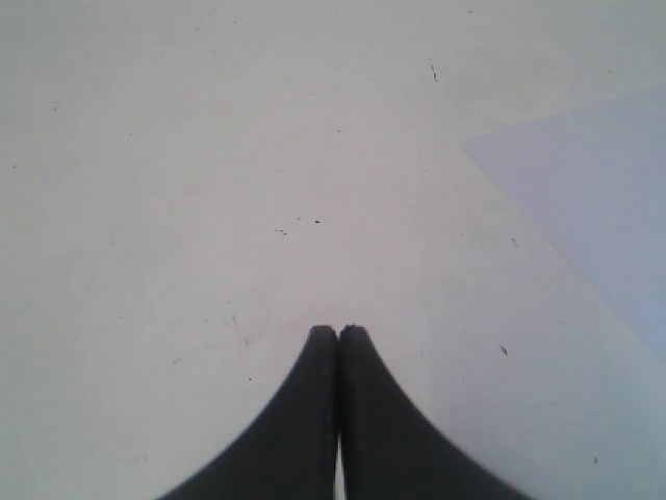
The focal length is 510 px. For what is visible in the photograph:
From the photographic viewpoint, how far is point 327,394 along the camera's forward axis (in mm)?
86

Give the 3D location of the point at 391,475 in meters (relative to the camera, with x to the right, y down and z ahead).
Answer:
(0.007, 0.031, 0.064)

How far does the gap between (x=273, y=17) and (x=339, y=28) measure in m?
0.08

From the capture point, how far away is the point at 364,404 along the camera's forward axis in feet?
0.27

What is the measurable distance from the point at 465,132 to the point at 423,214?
3.89 inches

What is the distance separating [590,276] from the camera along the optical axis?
0.924 feet

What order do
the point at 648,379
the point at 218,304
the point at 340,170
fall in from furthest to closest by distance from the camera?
the point at 340,170, the point at 218,304, the point at 648,379

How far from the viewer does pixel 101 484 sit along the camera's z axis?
21.8cm

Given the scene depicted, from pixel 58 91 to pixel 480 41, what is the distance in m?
0.40

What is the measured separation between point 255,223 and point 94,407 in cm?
13.5

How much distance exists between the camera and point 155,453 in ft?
0.74

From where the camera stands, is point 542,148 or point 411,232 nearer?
point 411,232

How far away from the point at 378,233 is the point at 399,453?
246mm

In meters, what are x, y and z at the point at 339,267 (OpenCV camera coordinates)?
(0.005, 0.023, 0.294)

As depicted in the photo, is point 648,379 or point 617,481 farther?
point 648,379

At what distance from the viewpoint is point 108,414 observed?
0.24m

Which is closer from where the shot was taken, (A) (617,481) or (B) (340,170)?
(A) (617,481)

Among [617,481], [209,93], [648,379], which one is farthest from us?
[209,93]

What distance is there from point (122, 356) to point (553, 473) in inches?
8.03

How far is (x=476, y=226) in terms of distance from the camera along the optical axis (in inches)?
12.33

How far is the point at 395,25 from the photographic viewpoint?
1.766 ft

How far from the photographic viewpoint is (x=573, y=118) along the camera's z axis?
0.39 metres

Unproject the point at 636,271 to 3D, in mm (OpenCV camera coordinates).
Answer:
(166, 24, 282)
